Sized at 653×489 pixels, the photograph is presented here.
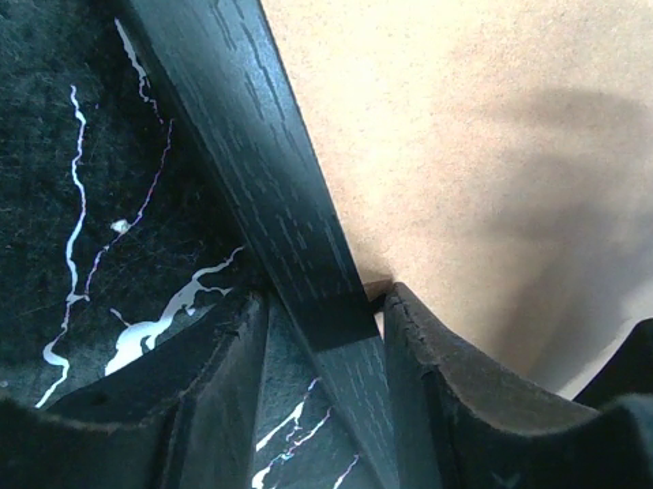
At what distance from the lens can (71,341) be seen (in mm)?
136

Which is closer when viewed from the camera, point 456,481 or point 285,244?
point 456,481

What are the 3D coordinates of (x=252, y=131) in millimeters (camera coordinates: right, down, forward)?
(-14, -21, 111)

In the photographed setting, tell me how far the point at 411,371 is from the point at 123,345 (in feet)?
0.262

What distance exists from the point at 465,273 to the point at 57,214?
0.357ft

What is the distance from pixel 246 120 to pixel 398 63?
0.034 meters

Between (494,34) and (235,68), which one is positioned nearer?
(235,68)

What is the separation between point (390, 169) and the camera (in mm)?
134

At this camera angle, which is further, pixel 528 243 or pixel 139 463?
pixel 528 243

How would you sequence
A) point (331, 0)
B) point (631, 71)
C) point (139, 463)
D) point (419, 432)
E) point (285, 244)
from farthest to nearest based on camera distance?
point (631, 71)
point (285, 244)
point (331, 0)
point (419, 432)
point (139, 463)

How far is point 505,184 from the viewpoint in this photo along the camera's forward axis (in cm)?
15.6

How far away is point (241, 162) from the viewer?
0.115 metres

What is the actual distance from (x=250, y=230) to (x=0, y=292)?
0.052 meters

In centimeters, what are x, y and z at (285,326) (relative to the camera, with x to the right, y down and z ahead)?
(-1.2, 2.3, 16.9)

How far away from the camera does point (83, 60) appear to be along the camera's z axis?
4.05 inches

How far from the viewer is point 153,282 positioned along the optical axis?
0.454 ft

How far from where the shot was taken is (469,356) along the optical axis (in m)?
0.095

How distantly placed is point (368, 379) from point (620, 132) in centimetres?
10.3

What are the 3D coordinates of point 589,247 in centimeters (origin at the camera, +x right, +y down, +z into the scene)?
(8.8, 0.1, 19.5)

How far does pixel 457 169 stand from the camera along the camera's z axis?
5.69 inches

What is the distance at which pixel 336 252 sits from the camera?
13.8cm

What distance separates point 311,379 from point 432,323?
3.41 inches

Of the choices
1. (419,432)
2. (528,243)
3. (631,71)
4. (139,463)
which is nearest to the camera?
(139,463)
